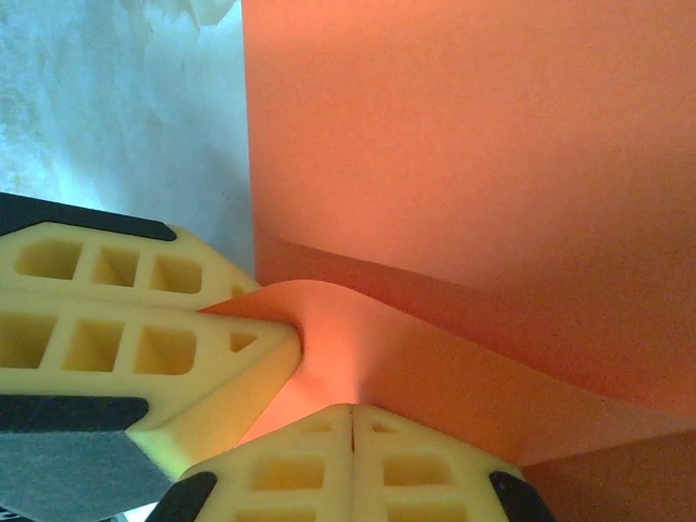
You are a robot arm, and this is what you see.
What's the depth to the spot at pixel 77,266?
0.086 metres.
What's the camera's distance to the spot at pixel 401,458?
0.071 metres.
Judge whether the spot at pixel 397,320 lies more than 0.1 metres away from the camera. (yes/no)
No.
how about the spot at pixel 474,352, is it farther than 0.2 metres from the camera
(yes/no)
No.
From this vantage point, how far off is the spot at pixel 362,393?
0.090 metres.
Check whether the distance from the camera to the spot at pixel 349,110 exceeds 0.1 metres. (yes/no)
No.
